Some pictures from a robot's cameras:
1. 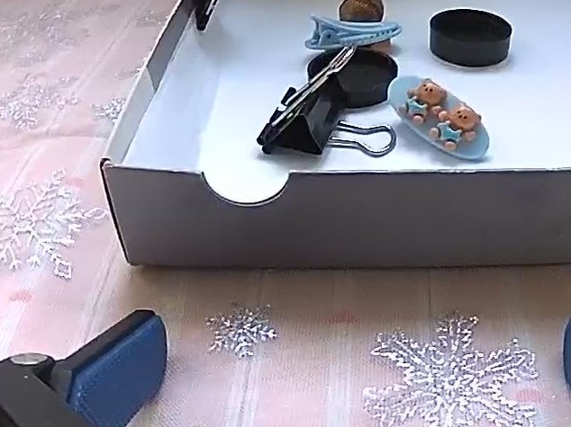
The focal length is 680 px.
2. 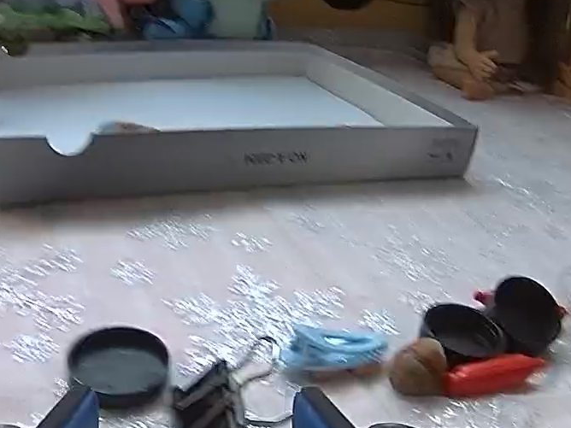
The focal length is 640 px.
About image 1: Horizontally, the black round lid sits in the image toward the right.
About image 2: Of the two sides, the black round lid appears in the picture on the left.
